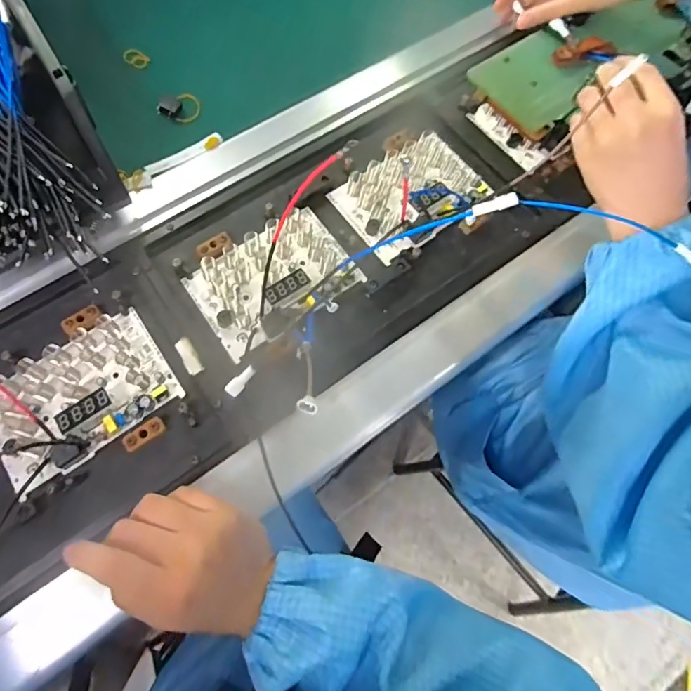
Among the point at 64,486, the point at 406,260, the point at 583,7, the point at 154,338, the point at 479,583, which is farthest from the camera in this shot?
the point at 479,583

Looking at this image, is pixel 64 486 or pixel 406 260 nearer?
pixel 64 486

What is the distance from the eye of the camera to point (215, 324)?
1.324 feet

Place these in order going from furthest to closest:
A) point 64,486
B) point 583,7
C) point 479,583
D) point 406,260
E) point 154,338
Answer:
point 479,583
point 583,7
point 406,260
point 154,338
point 64,486

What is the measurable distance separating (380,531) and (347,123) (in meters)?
0.87

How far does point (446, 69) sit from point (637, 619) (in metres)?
1.17

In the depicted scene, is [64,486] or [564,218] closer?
[64,486]

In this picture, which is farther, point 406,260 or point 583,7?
point 583,7

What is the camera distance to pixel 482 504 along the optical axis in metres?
0.70

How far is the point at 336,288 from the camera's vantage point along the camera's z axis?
427 millimetres

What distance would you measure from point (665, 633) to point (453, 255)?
108.9 cm

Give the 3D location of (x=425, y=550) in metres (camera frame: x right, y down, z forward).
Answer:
(0.153, 0.414, 1.135)

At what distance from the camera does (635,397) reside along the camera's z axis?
398 mm

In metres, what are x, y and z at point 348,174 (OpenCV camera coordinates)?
(0.001, -0.166, 0.458)

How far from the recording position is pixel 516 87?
484mm

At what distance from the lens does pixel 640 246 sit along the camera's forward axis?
1.296 ft

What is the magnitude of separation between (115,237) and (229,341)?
5.58 inches

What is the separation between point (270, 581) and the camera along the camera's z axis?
1.128 feet

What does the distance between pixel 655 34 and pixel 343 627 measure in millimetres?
606

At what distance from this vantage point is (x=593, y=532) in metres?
0.40

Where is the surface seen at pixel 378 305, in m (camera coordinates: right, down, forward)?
(0.024, -0.037, 0.424)

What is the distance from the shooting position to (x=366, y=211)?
1.492 feet

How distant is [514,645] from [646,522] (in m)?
0.12
